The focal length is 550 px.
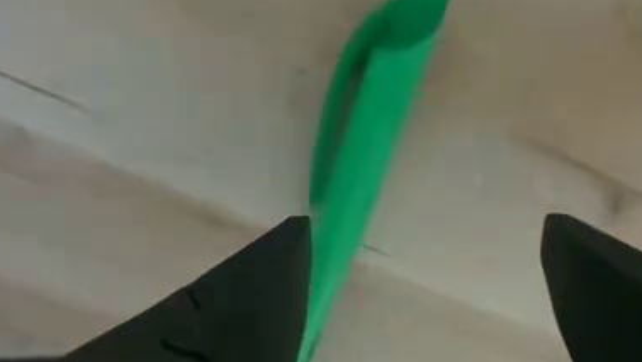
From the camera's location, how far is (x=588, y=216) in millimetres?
141

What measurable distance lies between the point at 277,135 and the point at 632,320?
9.5 cm

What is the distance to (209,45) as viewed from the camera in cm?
13.5

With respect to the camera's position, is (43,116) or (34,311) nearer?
(43,116)

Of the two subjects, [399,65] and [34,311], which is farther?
[34,311]

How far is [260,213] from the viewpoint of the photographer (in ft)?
0.510

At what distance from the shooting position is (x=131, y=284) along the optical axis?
17.4cm

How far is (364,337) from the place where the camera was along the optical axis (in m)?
0.172

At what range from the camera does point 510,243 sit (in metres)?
0.149

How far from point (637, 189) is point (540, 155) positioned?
0.028m

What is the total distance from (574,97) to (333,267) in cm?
7.6

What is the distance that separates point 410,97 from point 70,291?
12.1 cm

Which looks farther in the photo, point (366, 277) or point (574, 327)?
point (366, 277)

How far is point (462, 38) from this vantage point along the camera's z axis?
124 millimetres

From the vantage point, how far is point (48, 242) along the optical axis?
170 mm

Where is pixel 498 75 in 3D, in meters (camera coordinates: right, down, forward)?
(0.043, -0.025, 0.127)

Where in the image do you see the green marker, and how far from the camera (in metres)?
[359, 136], 0.130 metres

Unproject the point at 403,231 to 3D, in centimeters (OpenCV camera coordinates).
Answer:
(2.3, 1.4, 15.2)
